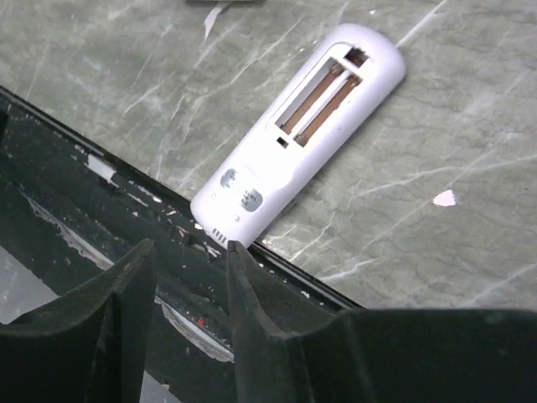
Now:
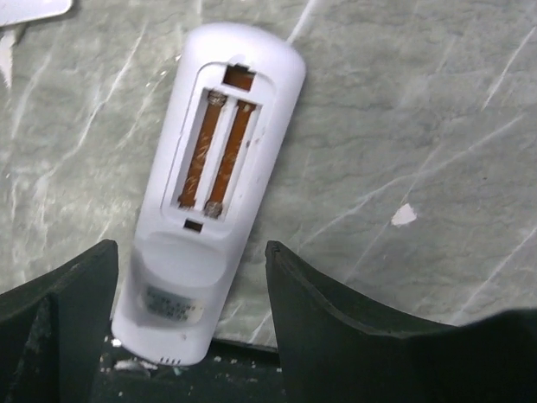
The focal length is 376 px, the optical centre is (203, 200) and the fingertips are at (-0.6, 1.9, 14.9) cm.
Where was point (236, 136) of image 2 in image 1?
[338, 99]
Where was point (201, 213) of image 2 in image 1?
[291, 138]
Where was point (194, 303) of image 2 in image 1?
[257, 195]
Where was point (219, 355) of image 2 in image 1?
[262, 263]
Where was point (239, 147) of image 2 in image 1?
[337, 107]
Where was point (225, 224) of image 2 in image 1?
[303, 149]
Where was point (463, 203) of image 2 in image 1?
[500, 204]
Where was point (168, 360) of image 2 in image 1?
[217, 233]
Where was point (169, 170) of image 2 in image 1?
[283, 101]
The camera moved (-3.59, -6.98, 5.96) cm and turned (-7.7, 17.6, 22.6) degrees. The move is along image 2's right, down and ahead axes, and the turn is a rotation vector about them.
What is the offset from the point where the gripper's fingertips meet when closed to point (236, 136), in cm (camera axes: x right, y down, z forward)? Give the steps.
Match in image 1: (338, 99)
Lens distortion: small
Without the rotation = (338, 99) rotated by (7.7, -17.6, -22.6) degrees = (165, 26)
Shift in y = 26 - 136 = -110 px
Pixels from centre = 26 - 200 = -174 px
Depth = (focal length × move down - pixels from centre × move ahead) / shift = (376 × (-6.98) - (-174) × 5.96) / (-110) = (-2624.48 - (-1037.04)) / (-110) = -1587.44 / (-110) = 14.4 cm
Right of the camera = (x - centre x) × depth / focal length = (236 - 203) × 14.4 / 376 = 1.3 cm
Down from the camera = (y - centre y) × depth / focal length = (136 - 200) × 14.4 / 376 = -2.5 cm
From the fingertips = (right, down, depth) - fingertips = (1.3, -2.5, 14.4) - (-0.6, 1.9, 14.9) = (1.9, -4.4, -0.5) cm
Between the fingers? no
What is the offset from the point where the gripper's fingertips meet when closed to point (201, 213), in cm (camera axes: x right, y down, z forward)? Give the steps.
Match in image 1: (291, 138)
Lens distortion: small
Without the rotation = (291, 138) rotated by (7.7, -17.6, -22.6) degrees = (136, 79)
Shift in y = 79 - 213 = -134 px
Pixels from centre = 79 - 200 = -121 px
Depth = (focal length × move down - pixels from centre × move ahead) / shift = (376 × (-6.98) - (-121) × 5.96) / (-134) = (-2624.48 - (-721.16)) / (-134) = -1903.32 / (-134) = 14.2 cm
Right of the camera = (x - centre x) × depth / focal length = (201 - 203) × 14.2 / 376 = -0.1 cm
Down from the camera = (y - centre y) × depth / focal length = (213 - 200) × 14.2 / 376 = 0.5 cm
From the fingertips = (right, down, depth) - fingertips = (-0.1, 0.5, 14.2) - (-0.6, 1.9, 14.9) = (0.5, -1.4, -0.7) cm
Between the fingers? maybe
